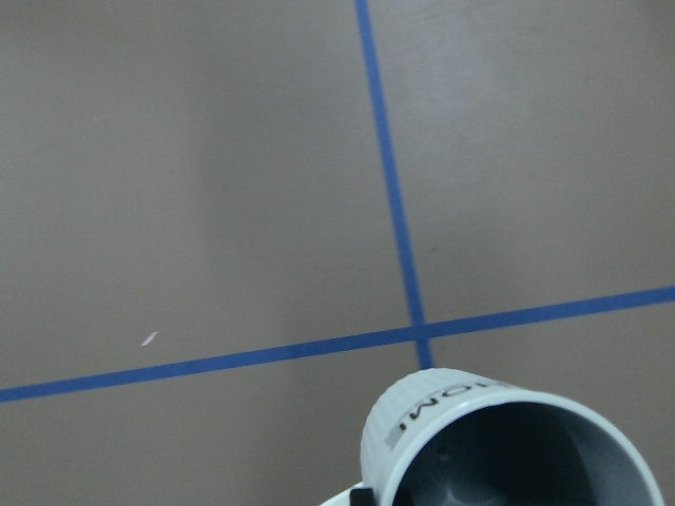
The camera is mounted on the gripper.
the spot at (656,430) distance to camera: 30.9 cm
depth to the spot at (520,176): 35.0 cm
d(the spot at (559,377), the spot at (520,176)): 14.1 cm
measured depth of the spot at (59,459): 36.7 cm
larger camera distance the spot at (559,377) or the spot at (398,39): The spot at (398,39)
